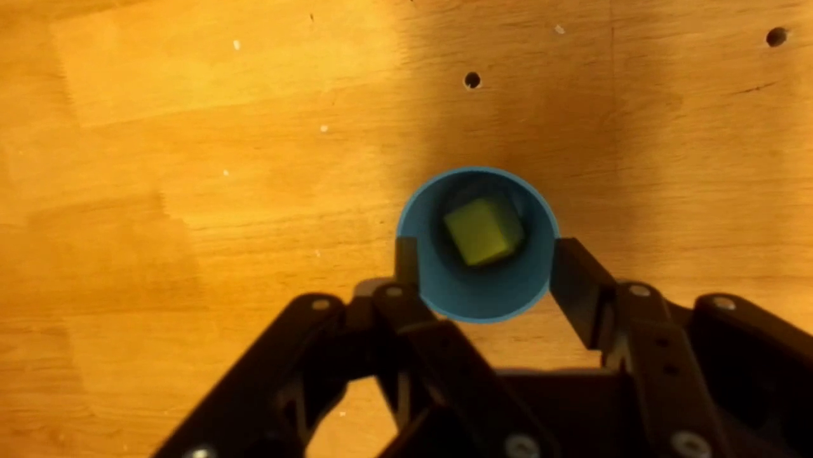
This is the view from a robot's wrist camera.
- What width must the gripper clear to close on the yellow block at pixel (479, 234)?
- The estimated width of the yellow block at pixel (479, 234) is 4.1 cm.
